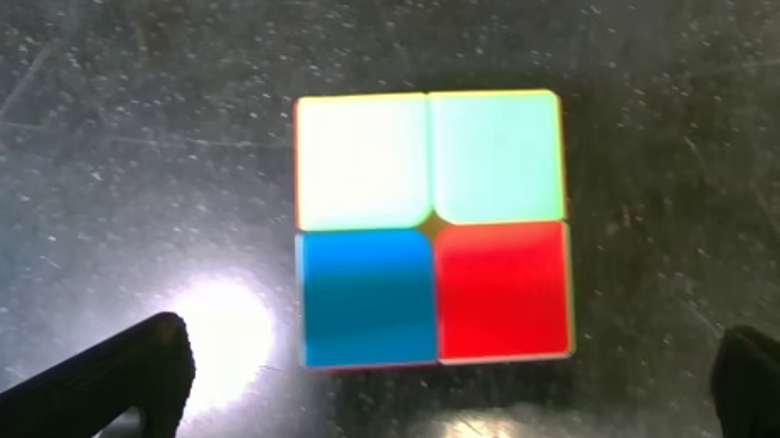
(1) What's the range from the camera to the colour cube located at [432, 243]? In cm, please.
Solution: about 10.9 centimeters
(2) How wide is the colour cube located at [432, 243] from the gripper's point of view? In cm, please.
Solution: about 5.2 centimeters
